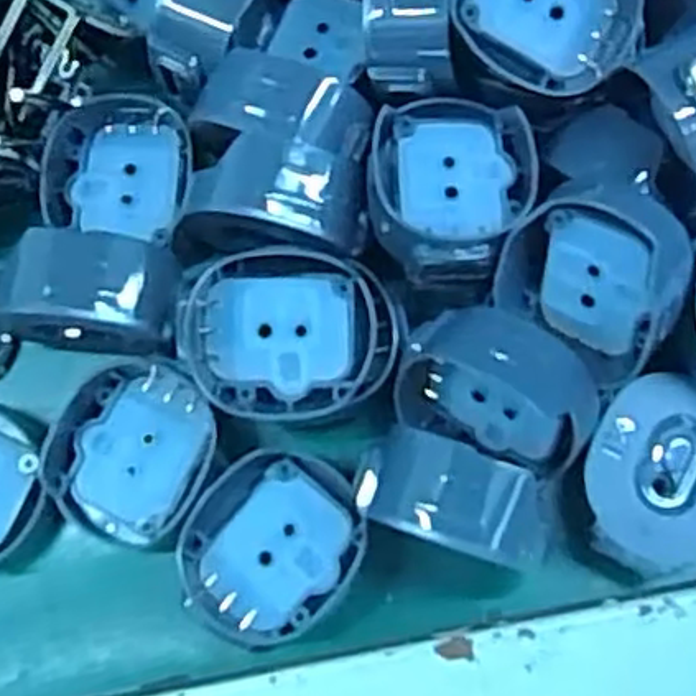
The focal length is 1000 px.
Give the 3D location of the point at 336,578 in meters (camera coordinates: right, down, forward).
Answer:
(-0.001, 0.034, 0.154)

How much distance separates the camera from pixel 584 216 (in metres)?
0.137

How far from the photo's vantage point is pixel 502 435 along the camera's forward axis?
0.150 m

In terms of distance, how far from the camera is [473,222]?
0.151 meters

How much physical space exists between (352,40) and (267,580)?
0.089 m

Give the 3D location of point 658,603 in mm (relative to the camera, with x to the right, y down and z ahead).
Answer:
(49, 39, 157)

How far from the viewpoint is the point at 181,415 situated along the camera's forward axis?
161mm

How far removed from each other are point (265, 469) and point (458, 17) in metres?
0.076

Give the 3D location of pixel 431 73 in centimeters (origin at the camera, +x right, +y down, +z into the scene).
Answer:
(1.3, -4.3, 15.3)

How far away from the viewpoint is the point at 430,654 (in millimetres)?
158

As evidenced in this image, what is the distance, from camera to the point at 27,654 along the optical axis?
162 millimetres

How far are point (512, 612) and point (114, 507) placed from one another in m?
0.064

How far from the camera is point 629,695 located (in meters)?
0.155

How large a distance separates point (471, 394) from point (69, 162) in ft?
0.259

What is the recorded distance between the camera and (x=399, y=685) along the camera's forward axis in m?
0.157

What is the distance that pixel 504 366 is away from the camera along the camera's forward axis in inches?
5.87

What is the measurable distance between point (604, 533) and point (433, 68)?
7.5cm
